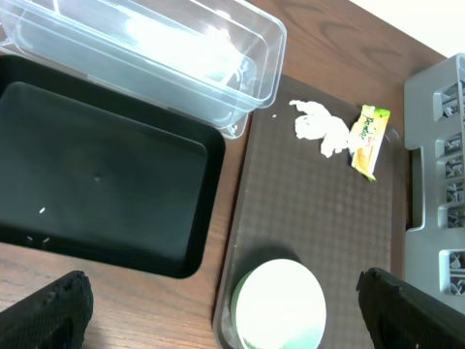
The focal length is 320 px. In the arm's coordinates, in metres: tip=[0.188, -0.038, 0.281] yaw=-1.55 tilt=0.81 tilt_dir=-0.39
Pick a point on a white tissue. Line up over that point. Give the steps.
White tissue: pixel (319, 125)
Going straight down, the gripper lands at: (121, 266)
Offset right in the image ~ 0.279 m
Offset up in the image ~ 0.215 m
Image right, in the arm's axes = (cos(yaw), sin(yaw)) = (cos(-1.55), sin(-1.55)) = (0.021, -1.000)
Image up, in the arm's axes = (-sin(yaw), cos(yaw)) = (1.000, 0.021)
Move = offset right * image right + offset up * image up = 0.279 * (0.021, -1.000) + 0.215 * (1.000, 0.021) = (0.221, -0.274) m
New position = tip + move = (0.188, -0.038) + (0.221, -0.274) = (0.409, -0.312) m
Length of the move = sqrt(0.221**2 + (-0.274)**2) = 0.352 m
Lined up to begin with (within 0.02 m)? 0.352 >= 0.02, so no
